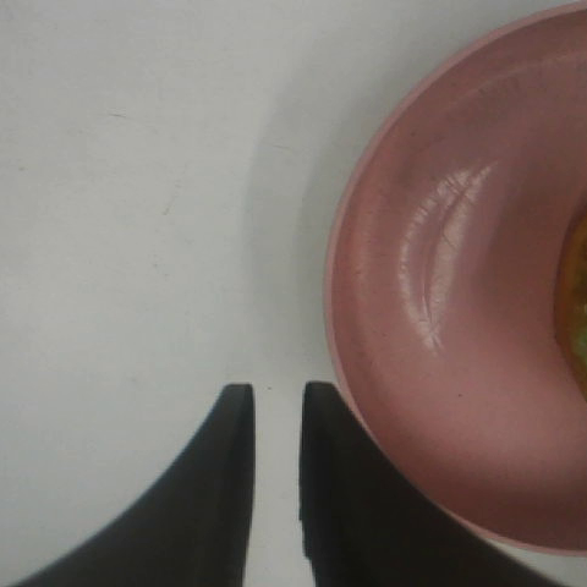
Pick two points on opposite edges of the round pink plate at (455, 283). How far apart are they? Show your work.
Real span ≈ 19.2 cm
Edge pixels: (495, 32), (495, 535)
Apparent span = 535 − 32 = 503 px
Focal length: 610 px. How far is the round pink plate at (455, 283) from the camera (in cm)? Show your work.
Depth = focal length × real span / apparent span = 610 × 19.2 / 503 = 23.3 cm
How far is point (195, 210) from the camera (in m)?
0.251
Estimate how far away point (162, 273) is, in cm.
25.5
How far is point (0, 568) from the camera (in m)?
0.272
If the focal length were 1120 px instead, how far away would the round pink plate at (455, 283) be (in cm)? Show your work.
Depth = focal length × real span / apparent span = 1120 × 19.2 / 503 = 42.8 cm
